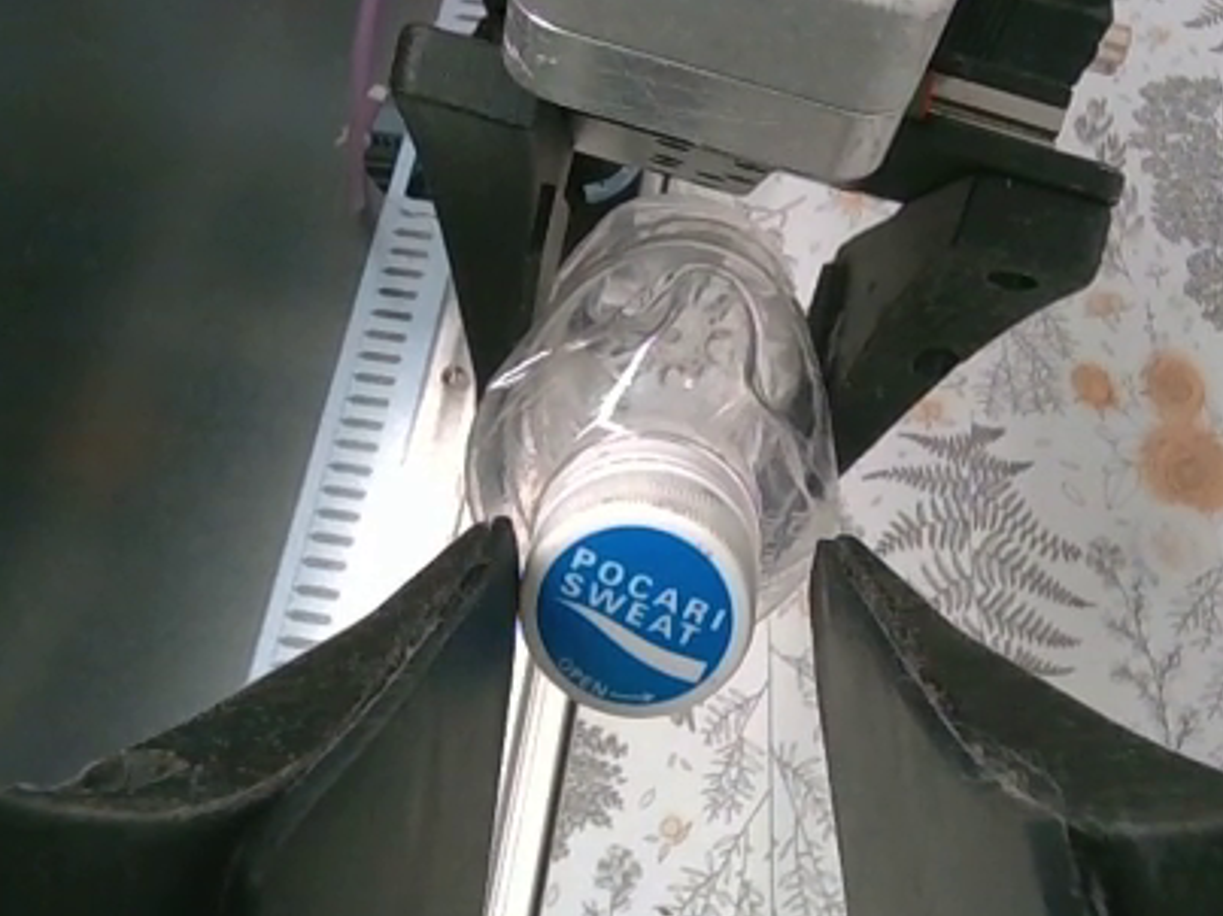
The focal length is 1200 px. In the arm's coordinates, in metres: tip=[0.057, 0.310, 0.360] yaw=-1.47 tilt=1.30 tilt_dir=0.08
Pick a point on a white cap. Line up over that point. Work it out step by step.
White cap: pixel (641, 583)
Going straight down, the gripper lands at: (662, 558)
Offset right in the picture ≈ -0.002 m
Offset up in the picture ≈ -0.004 m
Picture right, in the arm's axes = (cos(yaw), sin(yaw)) = (cos(-1.47), sin(-1.47)) = (0.101, -0.995)
Picture up, in the arm's axes = (-sin(yaw), cos(yaw)) = (0.995, 0.101)
Move = offset right × picture right + offset up × picture up = -0.002 × (0.101, -0.995) + (-0.004) × (0.995, 0.101) = (-0.004, 0.002) m
Target = tip + move = (0.057, 0.310) + (-0.004, 0.002) = (0.053, 0.312) m
Distance to move = √((-0.004)² + 0.002²) = 0.004 m
Lined up before moving (within 0.02 m)? 0.004 < 0.02, so yes
